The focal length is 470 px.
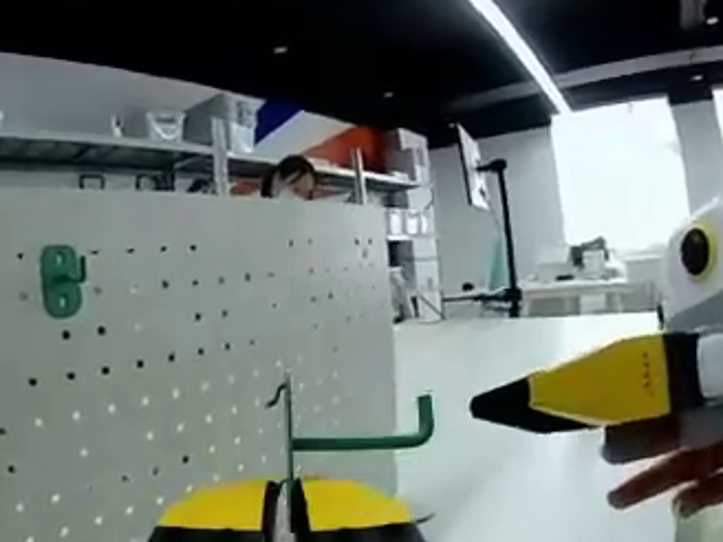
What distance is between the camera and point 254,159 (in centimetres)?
304.3

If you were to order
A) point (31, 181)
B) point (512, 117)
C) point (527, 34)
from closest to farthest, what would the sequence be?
point (31, 181)
point (527, 34)
point (512, 117)

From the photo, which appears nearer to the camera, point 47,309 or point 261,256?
point 47,309

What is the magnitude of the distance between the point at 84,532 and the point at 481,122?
5.799m

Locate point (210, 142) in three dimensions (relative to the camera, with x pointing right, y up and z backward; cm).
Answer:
(-93.6, 81.9, -275.2)

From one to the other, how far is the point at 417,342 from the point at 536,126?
4523 millimetres

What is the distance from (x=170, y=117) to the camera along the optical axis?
257.0 cm

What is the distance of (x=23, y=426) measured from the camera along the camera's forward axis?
0.677 feet

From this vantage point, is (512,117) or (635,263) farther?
(512,117)

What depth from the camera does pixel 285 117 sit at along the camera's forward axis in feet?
13.686

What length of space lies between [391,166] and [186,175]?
2.526 meters

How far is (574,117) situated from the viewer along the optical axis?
5136 millimetres

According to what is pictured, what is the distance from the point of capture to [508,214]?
2235 mm

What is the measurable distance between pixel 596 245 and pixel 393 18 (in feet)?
8.413

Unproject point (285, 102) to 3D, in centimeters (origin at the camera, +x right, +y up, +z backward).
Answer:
(-66.3, 155.0, -404.9)

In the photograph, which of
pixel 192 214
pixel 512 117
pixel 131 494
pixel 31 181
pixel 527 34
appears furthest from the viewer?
pixel 512 117

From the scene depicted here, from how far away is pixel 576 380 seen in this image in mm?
119

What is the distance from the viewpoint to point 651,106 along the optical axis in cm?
462.4

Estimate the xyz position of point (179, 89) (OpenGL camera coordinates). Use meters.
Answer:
(-1.300, 1.350, -3.057)

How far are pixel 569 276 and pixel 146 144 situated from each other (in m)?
3.374

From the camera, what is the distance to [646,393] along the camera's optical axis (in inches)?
4.14

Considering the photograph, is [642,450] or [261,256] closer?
[642,450]

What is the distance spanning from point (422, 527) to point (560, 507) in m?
0.175
